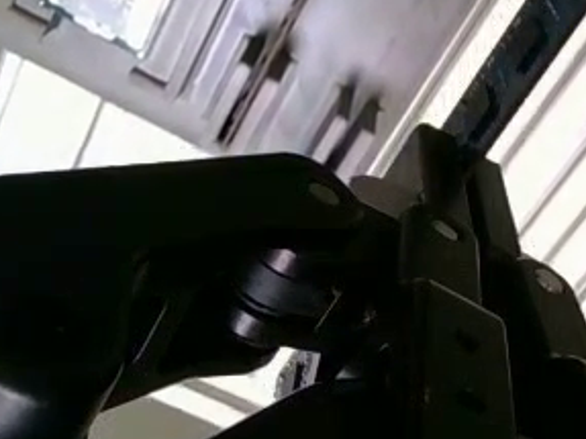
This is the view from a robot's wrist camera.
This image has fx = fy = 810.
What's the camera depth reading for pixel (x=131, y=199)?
9.3 centimeters
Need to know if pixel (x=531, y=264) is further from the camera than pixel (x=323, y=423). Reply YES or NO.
YES
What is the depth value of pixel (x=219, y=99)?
27.3 centimeters
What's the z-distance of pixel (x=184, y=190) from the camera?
9.9 centimeters
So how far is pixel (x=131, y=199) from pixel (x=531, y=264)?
6.4 centimeters
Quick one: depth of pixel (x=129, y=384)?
9.1 centimeters
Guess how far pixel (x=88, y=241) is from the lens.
8.5 centimeters
